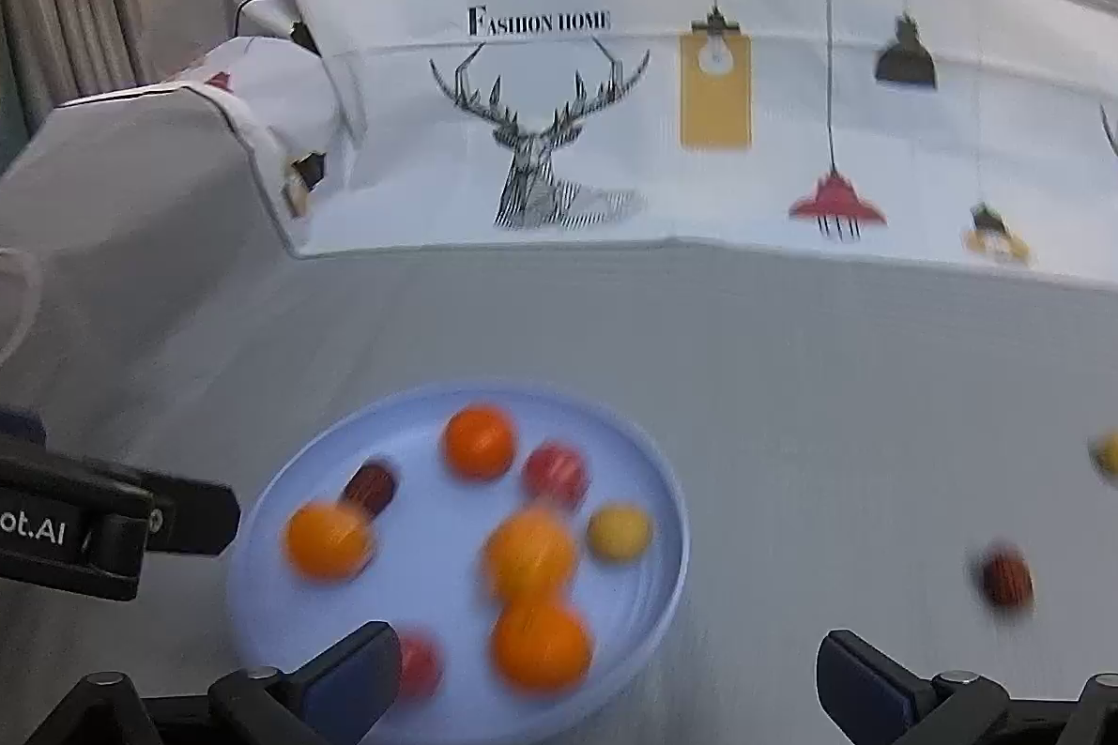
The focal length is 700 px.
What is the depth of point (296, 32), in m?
0.518
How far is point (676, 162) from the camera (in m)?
0.545
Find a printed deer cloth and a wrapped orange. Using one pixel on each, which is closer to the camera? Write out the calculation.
Printed deer cloth: pixel (712, 123), depth ≈ 53.8 cm
Wrapped orange: pixel (530, 559), depth ≈ 27.0 cm
Depths: 27.0 < 53.8
Answer: wrapped orange
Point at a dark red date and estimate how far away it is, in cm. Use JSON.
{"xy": [1004, 578], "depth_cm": 27.3}
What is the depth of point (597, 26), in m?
0.524
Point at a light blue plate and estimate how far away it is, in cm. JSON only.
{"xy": [665, 517], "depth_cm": 29.8}
